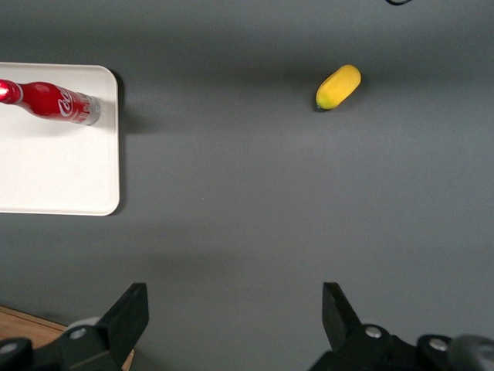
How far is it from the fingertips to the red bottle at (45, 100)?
408 millimetres

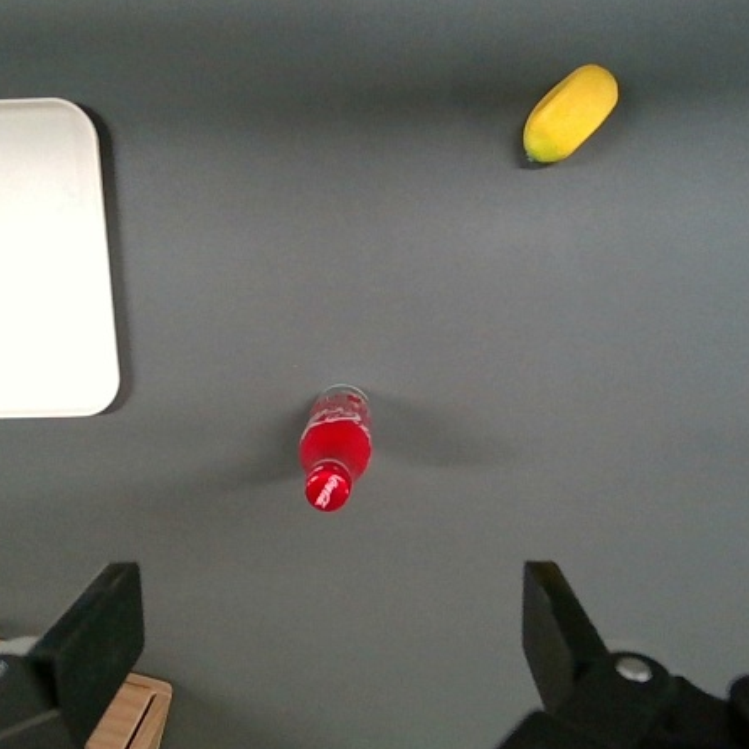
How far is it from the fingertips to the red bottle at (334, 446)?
281 millimetres

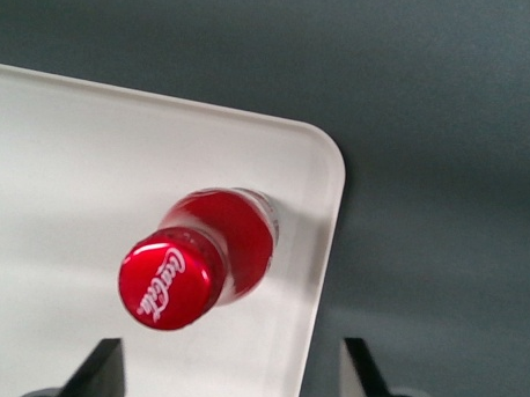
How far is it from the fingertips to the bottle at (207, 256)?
47 millimetres

